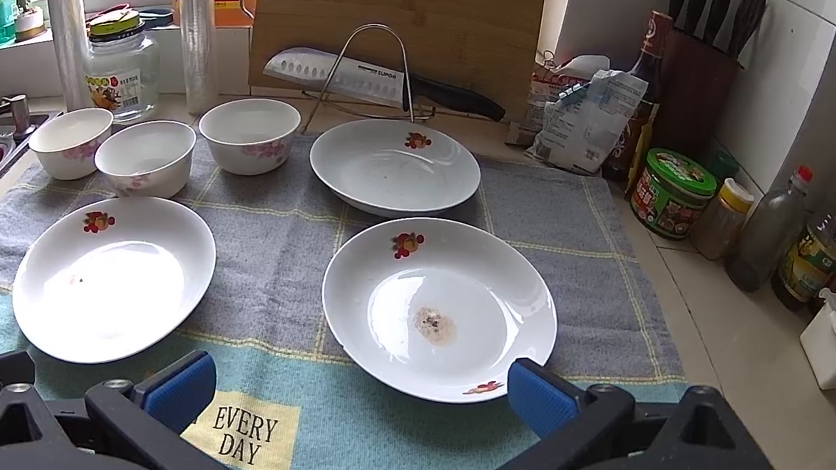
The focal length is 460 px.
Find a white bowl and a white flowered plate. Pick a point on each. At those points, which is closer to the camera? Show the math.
White bowl: at (238, 153), depth: about 43.9 cm
White flowered plate: at (387, 166), depth: about 51.5 cm
Depths: 43.9 < 51.5
Closer: white bowl
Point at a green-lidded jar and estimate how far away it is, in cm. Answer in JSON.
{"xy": [675, 189], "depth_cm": 44.7}
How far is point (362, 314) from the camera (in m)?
0.357
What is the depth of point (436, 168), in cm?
51.8
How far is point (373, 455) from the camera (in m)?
0.276
